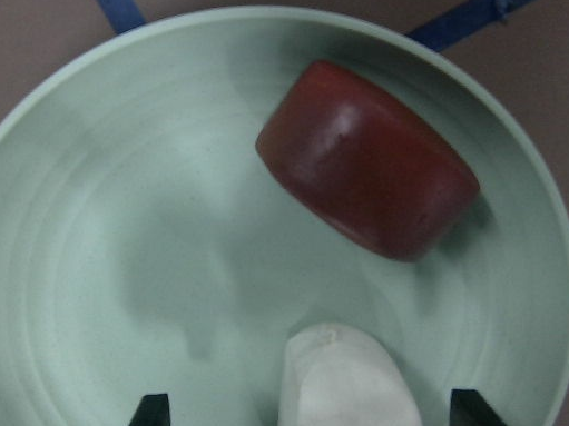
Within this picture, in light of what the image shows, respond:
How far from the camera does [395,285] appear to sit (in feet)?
0.586

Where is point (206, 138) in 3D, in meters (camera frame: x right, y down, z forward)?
(-0.025, -0.023, 0.162)

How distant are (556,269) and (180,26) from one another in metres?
0.132

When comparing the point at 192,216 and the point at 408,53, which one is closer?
the point at 408,53

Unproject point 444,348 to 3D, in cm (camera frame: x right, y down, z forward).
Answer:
(5.7, 4.8, 18.4)

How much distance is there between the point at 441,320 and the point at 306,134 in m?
0.090

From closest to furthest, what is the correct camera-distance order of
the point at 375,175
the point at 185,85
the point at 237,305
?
the point at 375,175
the point at 185,85
the point at 237,305

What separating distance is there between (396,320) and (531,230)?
0.053 metres

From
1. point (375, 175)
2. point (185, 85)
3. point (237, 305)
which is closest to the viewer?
point (375, 175)

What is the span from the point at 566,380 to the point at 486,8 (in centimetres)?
12.0

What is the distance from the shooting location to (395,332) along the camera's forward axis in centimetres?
18.2

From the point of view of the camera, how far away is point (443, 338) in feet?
0.601

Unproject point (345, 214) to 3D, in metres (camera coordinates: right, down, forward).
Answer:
(0.016, 0.000, 0.135)

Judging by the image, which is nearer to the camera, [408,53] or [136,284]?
[408,53]

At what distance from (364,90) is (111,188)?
85 mm

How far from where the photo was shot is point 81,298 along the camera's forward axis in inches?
6.68

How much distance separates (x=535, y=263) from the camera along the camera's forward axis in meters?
0.165

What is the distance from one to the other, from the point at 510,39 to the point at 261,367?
0.137 metres

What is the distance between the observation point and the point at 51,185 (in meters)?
0.156

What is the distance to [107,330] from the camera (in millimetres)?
173

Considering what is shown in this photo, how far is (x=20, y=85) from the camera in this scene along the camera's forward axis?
159 mm

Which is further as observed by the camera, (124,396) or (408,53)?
(124,396)

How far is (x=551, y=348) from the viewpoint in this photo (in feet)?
0.548
